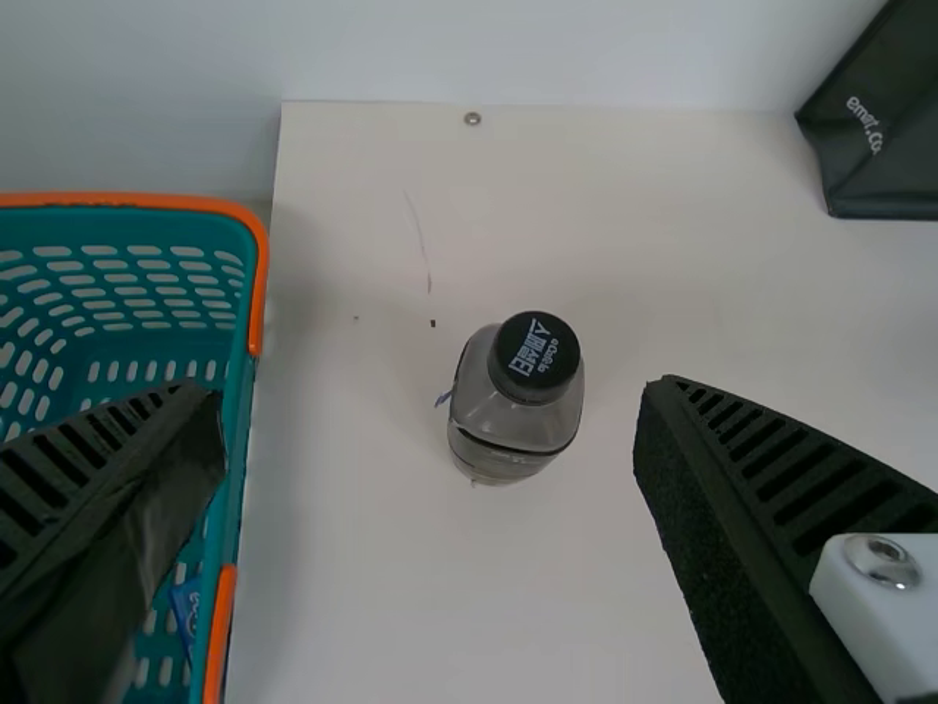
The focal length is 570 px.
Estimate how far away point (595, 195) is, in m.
0.493
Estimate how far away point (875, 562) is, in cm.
6.2
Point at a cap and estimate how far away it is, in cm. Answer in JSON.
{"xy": [535, 348], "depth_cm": 25.1}
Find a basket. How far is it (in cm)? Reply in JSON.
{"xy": [132, 292], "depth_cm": 49.4}
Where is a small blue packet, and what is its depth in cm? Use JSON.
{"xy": [183, 594], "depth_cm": 45.4}
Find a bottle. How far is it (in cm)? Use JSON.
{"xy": [516, 402], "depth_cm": 25.9}
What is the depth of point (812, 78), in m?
0.516
